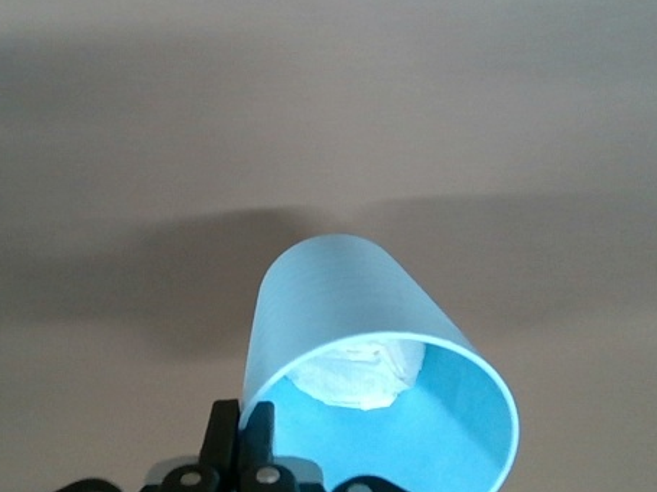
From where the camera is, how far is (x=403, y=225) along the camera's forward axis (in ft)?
0.871

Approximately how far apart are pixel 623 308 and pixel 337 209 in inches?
6.15

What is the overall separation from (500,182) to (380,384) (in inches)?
4.32

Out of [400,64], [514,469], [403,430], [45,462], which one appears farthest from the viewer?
[514,469]

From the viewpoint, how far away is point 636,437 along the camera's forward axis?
0.335 meters

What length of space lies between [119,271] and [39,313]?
0.049m

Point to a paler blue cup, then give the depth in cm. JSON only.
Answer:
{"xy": [379, 374], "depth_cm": 21.4}

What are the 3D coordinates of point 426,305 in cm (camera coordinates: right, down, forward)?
(3.1, 1.9, 18.1)

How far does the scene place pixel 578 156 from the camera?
25.7cm

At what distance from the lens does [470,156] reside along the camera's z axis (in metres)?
0.253

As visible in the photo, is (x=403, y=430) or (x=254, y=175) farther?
(x=254, y=175)

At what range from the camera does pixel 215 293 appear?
0.274 metres

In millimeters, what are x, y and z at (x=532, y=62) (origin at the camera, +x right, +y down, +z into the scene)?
(85, -77, 237)

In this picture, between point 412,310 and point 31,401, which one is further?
point 31,401

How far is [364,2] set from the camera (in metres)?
0.221

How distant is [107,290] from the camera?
0.268 meters

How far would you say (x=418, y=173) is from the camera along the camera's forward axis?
255mm

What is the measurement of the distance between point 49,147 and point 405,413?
185 mm
